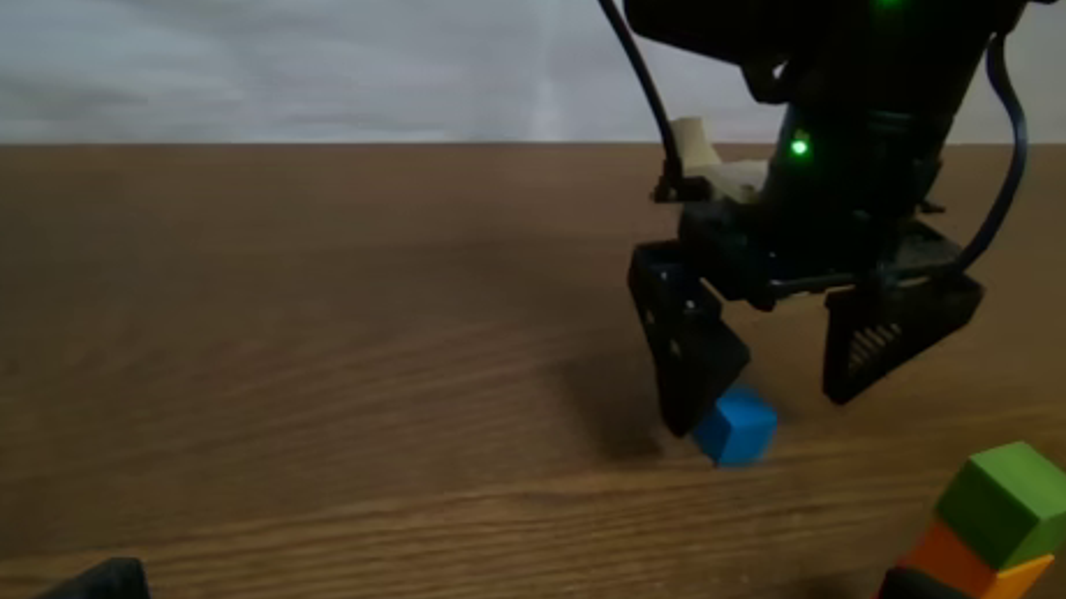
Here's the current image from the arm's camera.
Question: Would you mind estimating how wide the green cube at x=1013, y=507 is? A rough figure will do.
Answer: about 37 mm

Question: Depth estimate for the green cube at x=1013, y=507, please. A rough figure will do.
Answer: about 228 mm

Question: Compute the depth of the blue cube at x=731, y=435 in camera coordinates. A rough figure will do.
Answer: about 355 mm

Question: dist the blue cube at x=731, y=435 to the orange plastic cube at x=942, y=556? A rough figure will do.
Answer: about 112 mm

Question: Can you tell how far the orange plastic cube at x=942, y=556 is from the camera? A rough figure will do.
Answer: about 255 mm

